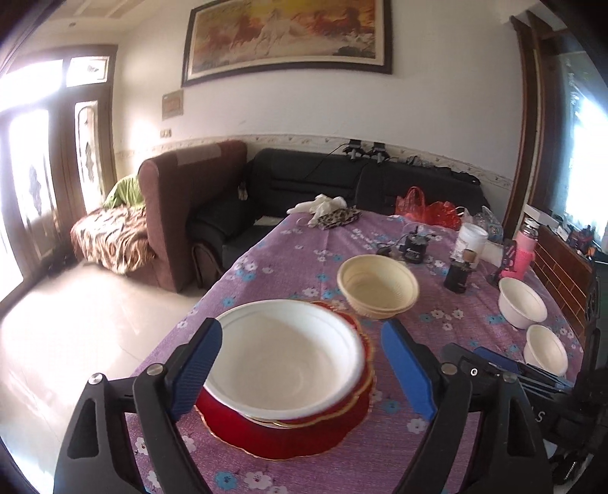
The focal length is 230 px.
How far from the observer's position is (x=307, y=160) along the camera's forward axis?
1592 mm

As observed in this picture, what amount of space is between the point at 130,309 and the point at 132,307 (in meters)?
0.03

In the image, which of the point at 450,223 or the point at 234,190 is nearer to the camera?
the point at 450,223

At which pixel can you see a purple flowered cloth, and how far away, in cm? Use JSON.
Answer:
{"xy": [437, 334], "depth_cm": 33.8}

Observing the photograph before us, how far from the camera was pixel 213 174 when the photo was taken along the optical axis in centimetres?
145.6

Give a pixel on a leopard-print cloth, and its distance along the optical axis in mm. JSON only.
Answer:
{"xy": [338, 219], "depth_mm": 696}

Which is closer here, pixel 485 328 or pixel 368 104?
pixel 485 328

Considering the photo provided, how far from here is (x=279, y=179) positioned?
5.402ft

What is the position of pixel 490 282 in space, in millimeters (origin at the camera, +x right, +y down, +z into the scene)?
(496, 67, 465)

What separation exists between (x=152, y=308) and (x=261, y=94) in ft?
6.11

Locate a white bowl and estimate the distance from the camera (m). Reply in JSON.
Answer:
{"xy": [285, 361], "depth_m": 0.231}

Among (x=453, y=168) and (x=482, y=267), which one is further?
(x=453, y=168)

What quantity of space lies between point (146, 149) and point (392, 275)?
2906 millimetres

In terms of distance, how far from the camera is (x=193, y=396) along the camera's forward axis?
7.5 cm

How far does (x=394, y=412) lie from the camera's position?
22.7 centimetres

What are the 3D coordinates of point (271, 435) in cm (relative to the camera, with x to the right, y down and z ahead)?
(-2.9, 16.9, 17.3)

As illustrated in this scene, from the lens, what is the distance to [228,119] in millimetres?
1756

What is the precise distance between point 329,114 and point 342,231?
1375 mm

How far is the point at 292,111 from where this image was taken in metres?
1.62

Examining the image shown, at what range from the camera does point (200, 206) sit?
142.3cm
